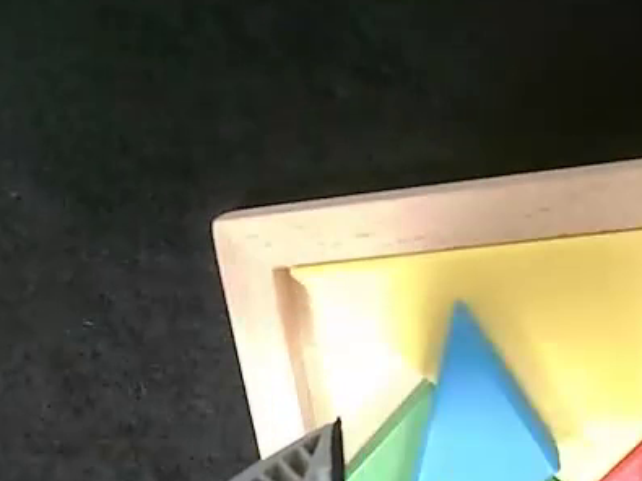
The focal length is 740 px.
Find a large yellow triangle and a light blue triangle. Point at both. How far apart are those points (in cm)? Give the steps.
Large yellow triangle: pixel (608, 325), depth ~ 12.8 cm
Light blue triangle: pixel (486, 449), depth ~ 13.6 cm
Difference across the image ~ 3.0 cm
Depth difference = 13.6 - 12.8 = 0.8 cm
Total distance = sqrt(difference across the image**2 + depth difference**2) = sqrt(3.0**2 + 0.8**2) = 3.1 cm
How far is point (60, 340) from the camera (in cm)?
15.0
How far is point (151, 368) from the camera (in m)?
0.149
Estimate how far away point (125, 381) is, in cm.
15.1
